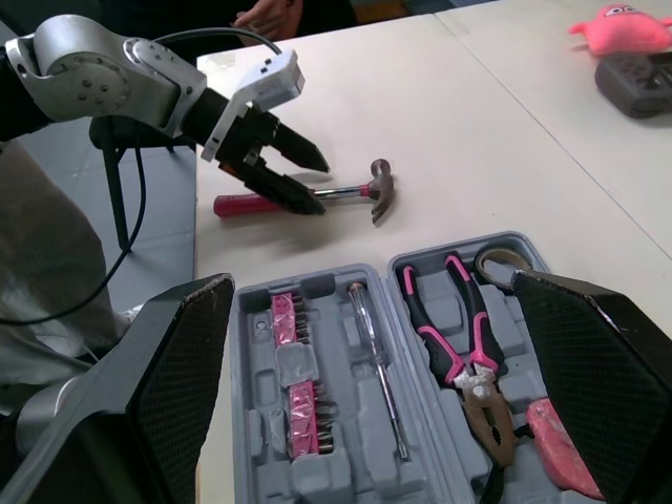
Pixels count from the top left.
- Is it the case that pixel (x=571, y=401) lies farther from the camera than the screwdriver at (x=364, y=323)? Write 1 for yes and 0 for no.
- 0
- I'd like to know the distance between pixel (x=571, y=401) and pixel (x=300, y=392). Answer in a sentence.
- The straight-line distance between pixel (x=571, y=401) and pixel (x=300, y=392) is 0.217 m.
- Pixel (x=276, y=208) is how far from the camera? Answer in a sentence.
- Pixel (x=276, y=208) sits 0.408 m from the camera.
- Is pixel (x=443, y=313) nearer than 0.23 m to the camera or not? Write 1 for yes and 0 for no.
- 0
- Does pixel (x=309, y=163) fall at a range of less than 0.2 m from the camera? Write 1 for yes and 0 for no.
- 0
